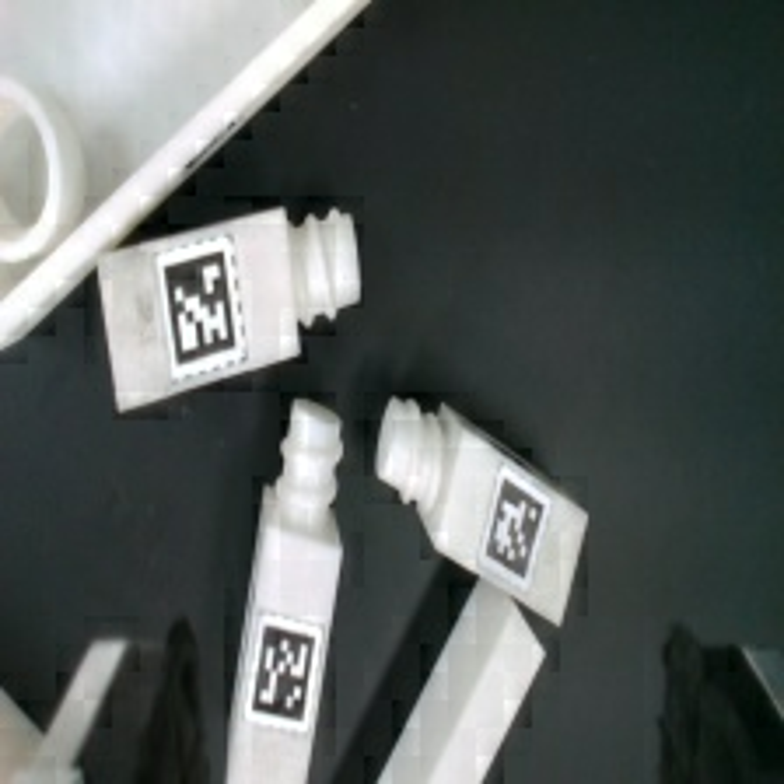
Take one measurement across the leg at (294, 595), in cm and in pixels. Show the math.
True span ≈ 3.3 cm
Endpoints: (249, 589), (335, 601)
Span in pixels = √((335 − 249)² + (601 − 589)²) = 87 px
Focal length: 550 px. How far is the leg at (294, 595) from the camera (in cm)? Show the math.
Depth = focal length × true span ÷ span in pixels = 550 × 3.3 ÷ 87 = 20.9 cm
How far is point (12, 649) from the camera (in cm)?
21.6
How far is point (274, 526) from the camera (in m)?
0.208
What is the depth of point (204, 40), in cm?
20.7
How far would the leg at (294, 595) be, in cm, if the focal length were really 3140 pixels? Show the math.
Depth = focal length × true span ÷ span in pixels = 3140 × 3.3 ÷ 87 = 119.1 cm
